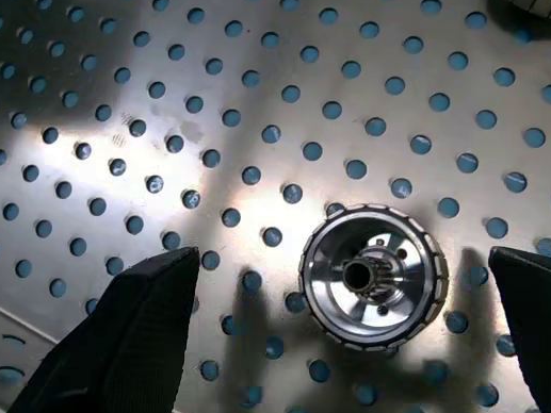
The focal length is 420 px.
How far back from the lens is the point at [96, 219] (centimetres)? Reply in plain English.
It's about 14.5 cm away.

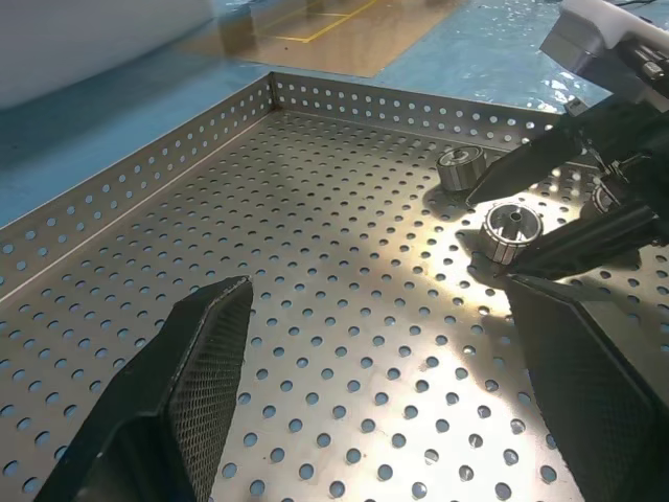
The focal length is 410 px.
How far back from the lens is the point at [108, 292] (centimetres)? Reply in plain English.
It's about 27.2 cm away.

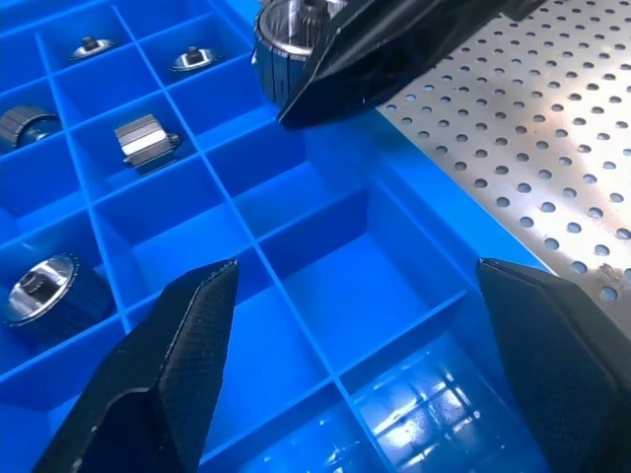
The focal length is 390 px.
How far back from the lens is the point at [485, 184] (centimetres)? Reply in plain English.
It's about 21.2 cm away.

